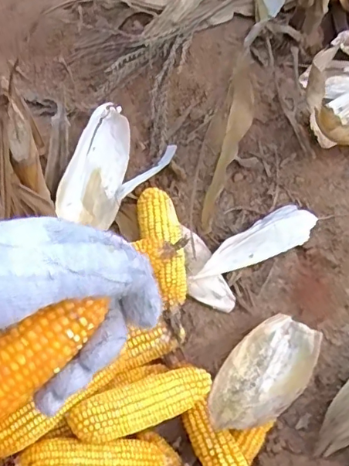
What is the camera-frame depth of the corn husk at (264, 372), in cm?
61.5
